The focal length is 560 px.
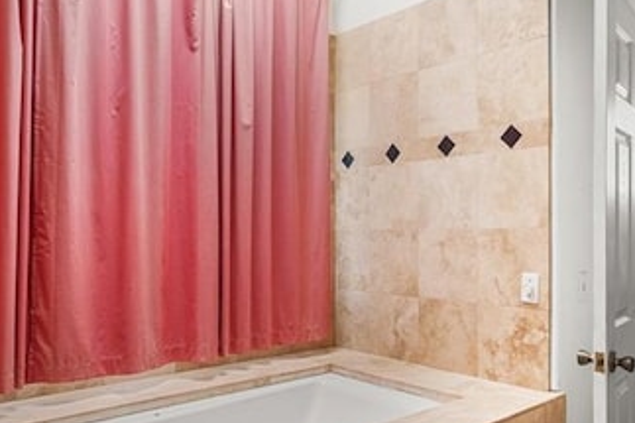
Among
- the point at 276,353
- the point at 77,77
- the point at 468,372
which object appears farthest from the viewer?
the point at 276,353

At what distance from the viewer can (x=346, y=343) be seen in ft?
9.14

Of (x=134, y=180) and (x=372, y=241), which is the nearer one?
(x=134, y=180)

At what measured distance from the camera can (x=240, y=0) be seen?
2359mm

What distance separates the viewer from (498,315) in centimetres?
214

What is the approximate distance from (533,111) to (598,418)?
3.53ft

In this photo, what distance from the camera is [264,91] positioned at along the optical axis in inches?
94.9

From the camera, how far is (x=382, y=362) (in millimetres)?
2491

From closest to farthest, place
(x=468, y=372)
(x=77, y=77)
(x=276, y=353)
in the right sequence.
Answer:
1. (x=77, y=77)
2. (x=468, y=372)
3. (x=276, y=353)

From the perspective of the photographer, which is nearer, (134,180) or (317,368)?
(134,180)

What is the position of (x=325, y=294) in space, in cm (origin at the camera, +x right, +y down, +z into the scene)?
(4, 40, 266)

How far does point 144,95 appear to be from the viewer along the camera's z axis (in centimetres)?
204

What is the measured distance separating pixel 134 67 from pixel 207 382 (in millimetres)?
1192

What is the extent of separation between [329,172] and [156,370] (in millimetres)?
1194

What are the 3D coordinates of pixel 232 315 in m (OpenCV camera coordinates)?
(-0.35, 0.44, 2.32)

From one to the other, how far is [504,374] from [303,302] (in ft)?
3.05

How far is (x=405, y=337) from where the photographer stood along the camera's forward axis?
2487 millimetres

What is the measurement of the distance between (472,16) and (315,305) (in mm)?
1410

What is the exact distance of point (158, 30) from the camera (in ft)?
6.86

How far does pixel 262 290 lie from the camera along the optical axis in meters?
2.41

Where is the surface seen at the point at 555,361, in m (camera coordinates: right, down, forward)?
(0.86, 0.54, 1.99)

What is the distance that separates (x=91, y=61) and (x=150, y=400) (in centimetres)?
117

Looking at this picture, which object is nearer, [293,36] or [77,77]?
[77,77]
